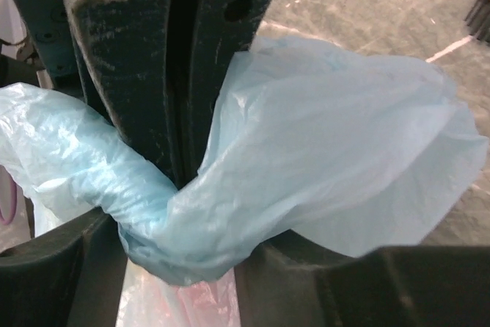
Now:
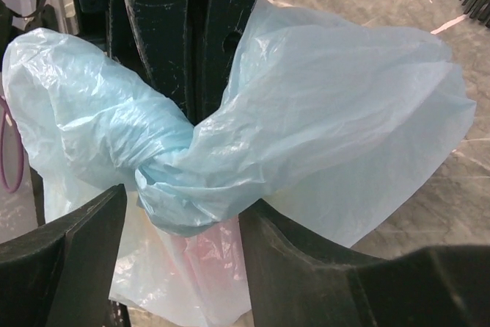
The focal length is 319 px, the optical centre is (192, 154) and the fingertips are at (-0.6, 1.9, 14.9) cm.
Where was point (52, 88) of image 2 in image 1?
[23, 149]
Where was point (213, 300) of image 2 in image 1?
out of view
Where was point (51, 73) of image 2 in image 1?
[23, 133]
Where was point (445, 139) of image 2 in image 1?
[456, 178]
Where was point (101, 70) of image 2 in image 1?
[76, 130]
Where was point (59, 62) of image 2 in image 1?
[33, 121]
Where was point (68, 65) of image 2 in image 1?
[42, 124]
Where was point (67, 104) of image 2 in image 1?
[39, 165]
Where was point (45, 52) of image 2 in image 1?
[19, 108]
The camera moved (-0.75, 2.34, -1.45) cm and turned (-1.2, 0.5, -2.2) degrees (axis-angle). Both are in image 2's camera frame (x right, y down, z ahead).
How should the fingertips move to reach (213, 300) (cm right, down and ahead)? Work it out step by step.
Same point in image 1: out of view, so can't triangulate
Depth ≈ 19.4 cm
Right of the camera = (x − centre x) × depth / focal length = (213 − 192) × 19.4 / 319 = 1.3 cm
Down from the camera = (y − centre y) × depth / focal length = (300 − 154) × 19.4 / 319 = 8.9 cm
From the fingertips = (right, down, depth) − fingertips = (1.3, 8.9, 19.4) − (-0.6, 1.9, 14.9) = (1.9, 7.0, 4.5) cm
If I closed now, would that point be between the fingertips? no
